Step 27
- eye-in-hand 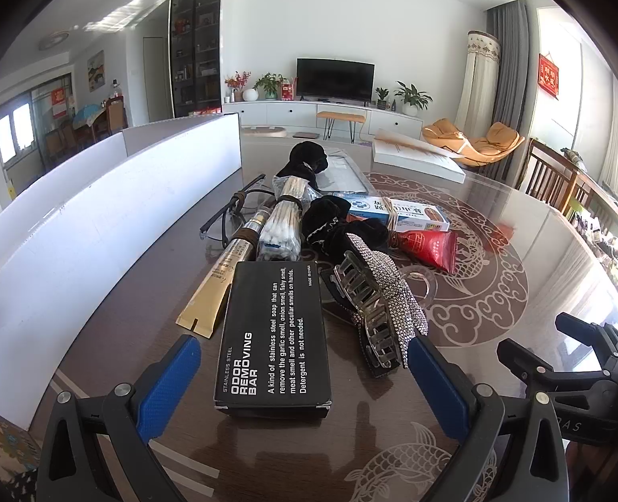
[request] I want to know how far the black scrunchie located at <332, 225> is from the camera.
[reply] 0.211 meters
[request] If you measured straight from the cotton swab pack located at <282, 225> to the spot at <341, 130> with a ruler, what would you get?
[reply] 2.740 meters
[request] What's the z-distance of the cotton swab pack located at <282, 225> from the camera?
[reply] 0.201 meters
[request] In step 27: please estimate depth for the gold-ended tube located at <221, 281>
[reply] 0.176 meters
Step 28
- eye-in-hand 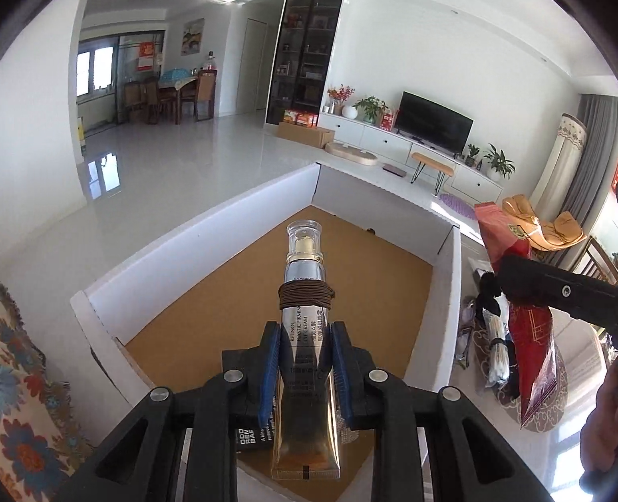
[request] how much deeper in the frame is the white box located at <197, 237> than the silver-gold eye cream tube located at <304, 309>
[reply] 0.166 meters
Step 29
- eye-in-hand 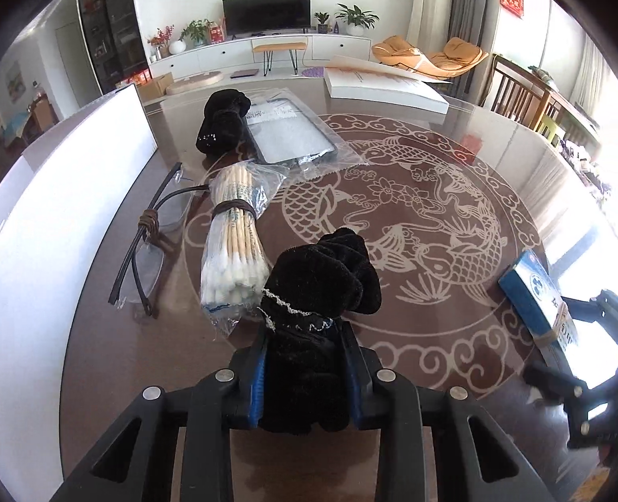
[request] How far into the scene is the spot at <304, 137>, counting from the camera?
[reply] 0.224 meters
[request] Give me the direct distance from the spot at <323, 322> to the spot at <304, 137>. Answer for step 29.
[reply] 0.190 meters
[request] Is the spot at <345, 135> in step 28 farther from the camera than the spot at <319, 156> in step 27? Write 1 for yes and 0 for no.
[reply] 1
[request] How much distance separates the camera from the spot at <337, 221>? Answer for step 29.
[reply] 0.178 meters
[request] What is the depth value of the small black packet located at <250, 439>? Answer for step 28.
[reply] 0.166 meters
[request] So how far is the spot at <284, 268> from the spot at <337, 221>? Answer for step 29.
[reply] 0.086 meters
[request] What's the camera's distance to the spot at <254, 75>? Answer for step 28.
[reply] 3.824 meters
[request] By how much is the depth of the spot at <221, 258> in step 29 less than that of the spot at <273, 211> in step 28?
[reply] 0.303 meters
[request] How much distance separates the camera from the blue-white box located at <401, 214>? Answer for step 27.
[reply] 0.262 meters
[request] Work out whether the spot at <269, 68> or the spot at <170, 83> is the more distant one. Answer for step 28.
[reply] The spot at <269, 68>
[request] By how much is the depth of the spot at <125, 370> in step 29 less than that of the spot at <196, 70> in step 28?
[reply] 3.106 meters
